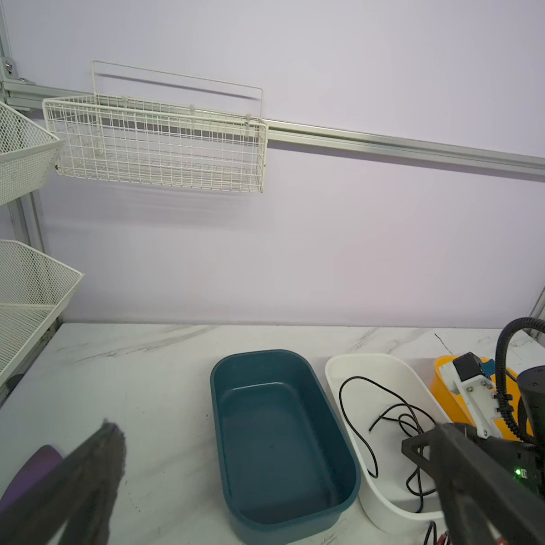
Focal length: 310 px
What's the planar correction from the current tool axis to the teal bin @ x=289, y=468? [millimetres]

right by 16 / down by 328

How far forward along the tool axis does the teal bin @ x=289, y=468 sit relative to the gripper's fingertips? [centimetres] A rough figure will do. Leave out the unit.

20

